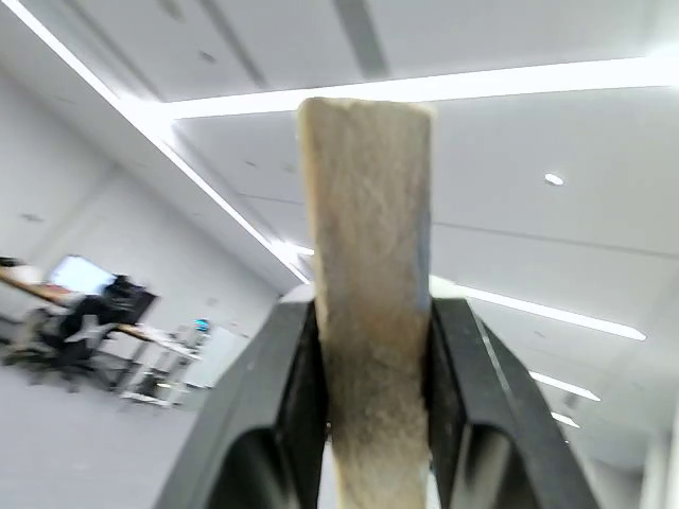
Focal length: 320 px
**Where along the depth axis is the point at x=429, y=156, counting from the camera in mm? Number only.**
63

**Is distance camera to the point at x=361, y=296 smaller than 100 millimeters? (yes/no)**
Yes.

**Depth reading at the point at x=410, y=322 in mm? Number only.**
67

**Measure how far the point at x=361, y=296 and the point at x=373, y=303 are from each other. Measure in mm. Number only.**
3

